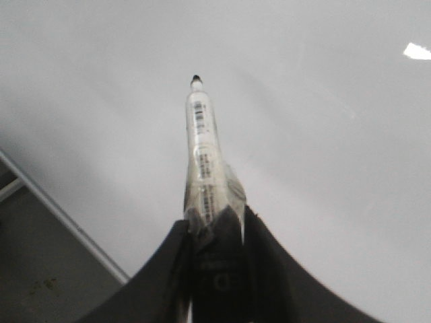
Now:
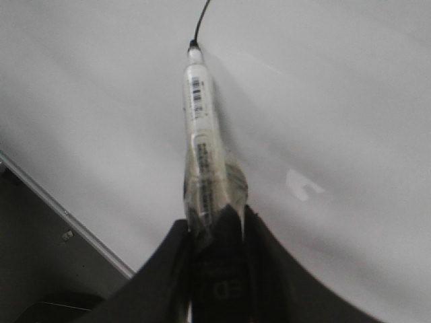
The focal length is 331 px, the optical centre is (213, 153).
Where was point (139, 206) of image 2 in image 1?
[150, 213]
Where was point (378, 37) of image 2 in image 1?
[308, 101]
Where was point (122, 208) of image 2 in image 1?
[135, 217]
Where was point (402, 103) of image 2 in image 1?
[320, 135]
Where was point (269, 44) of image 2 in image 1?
[253, 102]
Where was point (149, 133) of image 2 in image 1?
[170, 156]
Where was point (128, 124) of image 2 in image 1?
[155, 150]
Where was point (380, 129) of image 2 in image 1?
[311, 149]
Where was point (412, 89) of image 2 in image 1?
[324, 127]
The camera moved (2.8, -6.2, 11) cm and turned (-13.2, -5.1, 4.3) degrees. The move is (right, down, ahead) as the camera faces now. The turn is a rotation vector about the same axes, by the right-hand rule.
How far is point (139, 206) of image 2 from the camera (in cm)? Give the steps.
In image 1: (150, 213)
Lens distortion: small
Corrected for the turn = (150, 213) rotated by (13.2, 5.1, -4.3) degrees = (183, 139)
Shift in y = 139 − 206 = -67 px
Pixels from centre = 139 − 153 = -14 px
Depth = (focal length × move down − pixels from centre × move ahead) ÷ shift = (331 × (-6.2) − (-14) × 11) ÷ (-67) = (-2052.2 − (-154)) ÷ (-67) = -1898.2 ÷ (-67) = 28.3 cm
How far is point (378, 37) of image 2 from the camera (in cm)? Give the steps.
In image 1: (308, 101)
Lens distortion: small
Corrected for the turn = (308, 101) rotated by (13.2, 5.1, -4.3) degrees = (341, 6)
Shift in x = 341 − 378 = -37 px
Pixels from centre = 341 − 213 = 128 px
Depth = (focal length × move right − pixels from centre × move ahead) ÷ shift = (331 × 2.8 − 128 × 11) ÷ (-37) = (926.8 − 1408) ÷ (-37) = -481.2 ÷ (-37) = 13.0 cm
